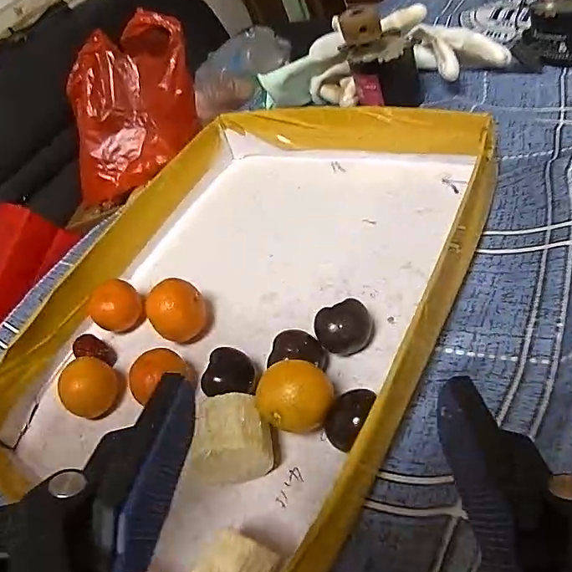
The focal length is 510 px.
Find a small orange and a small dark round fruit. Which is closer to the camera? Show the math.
Small orange: at (175, 305), depth ~ 28.2 cm
Small dark round fruit: at (342, 328), depth ~ 24.9 cm
Comparison: 24.9 < 28.2
Closer to the camera: small dark round fruit
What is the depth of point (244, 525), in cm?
20.4
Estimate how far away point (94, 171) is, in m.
0.896
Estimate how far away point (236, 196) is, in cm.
39.5
